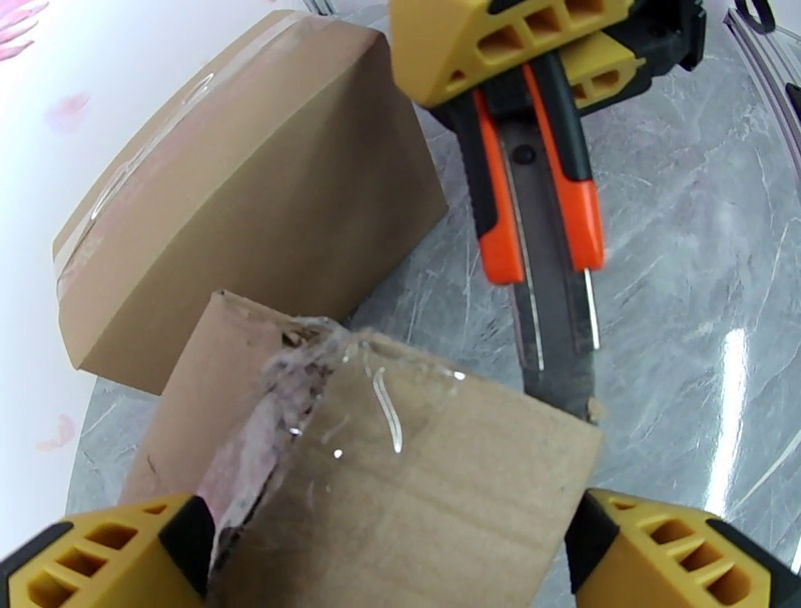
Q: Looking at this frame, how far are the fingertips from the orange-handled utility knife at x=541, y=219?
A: 3 in
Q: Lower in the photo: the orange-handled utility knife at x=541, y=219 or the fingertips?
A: The fingertips
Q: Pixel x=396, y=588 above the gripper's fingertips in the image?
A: Nope
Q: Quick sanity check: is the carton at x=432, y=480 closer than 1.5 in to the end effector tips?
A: Yep
